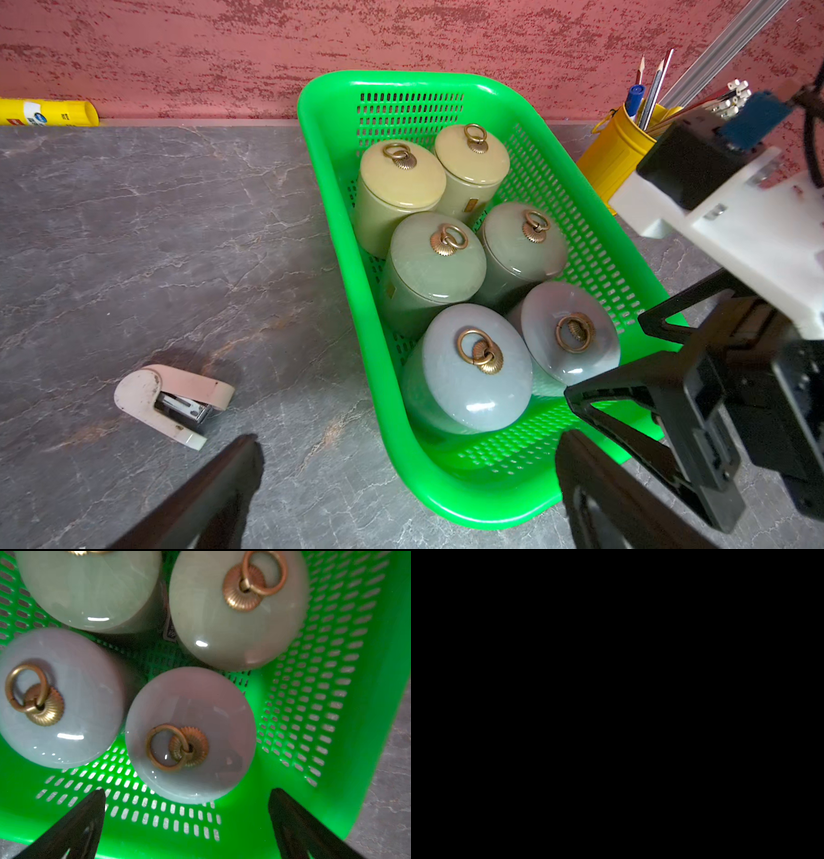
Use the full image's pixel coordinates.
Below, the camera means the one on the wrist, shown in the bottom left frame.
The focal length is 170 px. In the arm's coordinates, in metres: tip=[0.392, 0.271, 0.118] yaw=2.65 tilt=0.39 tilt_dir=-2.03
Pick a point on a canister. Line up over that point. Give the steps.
Canister: pixel (190, 735)
Spot straight below the gripper: (185, 790)
Error right in the picture ≈ 0.003 m
Error up in the picture ≈ 0.032 m
Picture right, in the arm's axes = (cos(yaw), sin(yaw)) = (cos(2.65), sin(2.65)) = (-0.882, 0.472)
Picture up, in the arm's axes = (-sin(yaw), cos(yaw)) = (-0.472, -0.882)
Move = error right × picture right + error up × picture up = 0.003 × (-0.882, 0.472) + 0.032 × (-0.472, -0.882) = (-0.018, -0.027) m
New position = tip + move = (0.392, 0.271) + (-0.018, -0.027) = (0.374, 0.244) m
Length of the move = √((-0.018)² + (-0.027)²) = 0.032 m
Lined up before moving (within 0.02 m)? 0.032 ≥ 0.02, so no
